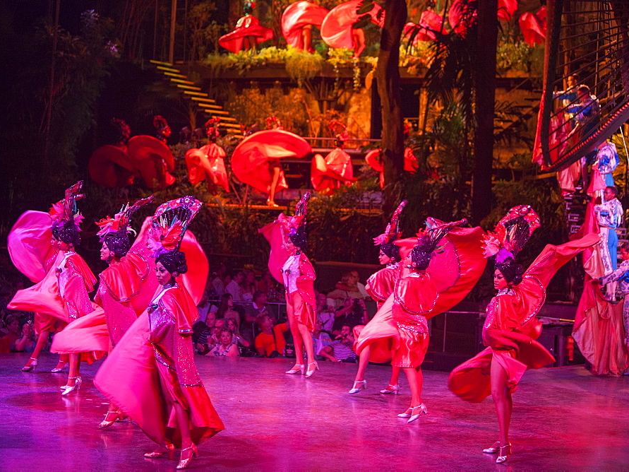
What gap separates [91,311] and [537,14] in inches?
670

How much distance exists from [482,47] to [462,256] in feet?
20.6

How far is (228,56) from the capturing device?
2459 cm

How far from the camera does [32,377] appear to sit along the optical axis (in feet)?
26.9

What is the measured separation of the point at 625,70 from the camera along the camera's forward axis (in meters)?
10.1

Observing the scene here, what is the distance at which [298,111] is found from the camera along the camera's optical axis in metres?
24.4

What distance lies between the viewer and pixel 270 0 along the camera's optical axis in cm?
2652

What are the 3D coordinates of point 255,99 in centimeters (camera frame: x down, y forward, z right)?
(-419, 2449, -180)

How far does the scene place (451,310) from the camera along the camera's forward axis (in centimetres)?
1187

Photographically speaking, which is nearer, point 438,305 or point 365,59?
point 438,305

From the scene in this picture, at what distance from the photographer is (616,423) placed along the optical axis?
281 inches

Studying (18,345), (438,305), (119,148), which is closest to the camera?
(438,305)

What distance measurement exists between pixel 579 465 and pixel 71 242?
17.5ft

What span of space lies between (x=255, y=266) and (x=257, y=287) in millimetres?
3931

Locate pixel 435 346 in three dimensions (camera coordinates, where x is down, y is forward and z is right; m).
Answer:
(1.52, 10.93, 1.66)

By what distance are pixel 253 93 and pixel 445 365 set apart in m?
16.0

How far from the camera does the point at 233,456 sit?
5571 millimetres

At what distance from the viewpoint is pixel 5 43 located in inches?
642

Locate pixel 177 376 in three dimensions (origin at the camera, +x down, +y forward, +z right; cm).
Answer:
(94, 531, -91)

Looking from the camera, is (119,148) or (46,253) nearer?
(46,253)

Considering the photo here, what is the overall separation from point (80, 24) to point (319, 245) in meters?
9.42

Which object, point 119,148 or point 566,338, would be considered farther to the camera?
point 119,148

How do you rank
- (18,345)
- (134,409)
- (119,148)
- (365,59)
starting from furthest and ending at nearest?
(365,59) → (119,148) → (18,345) → (134,409)
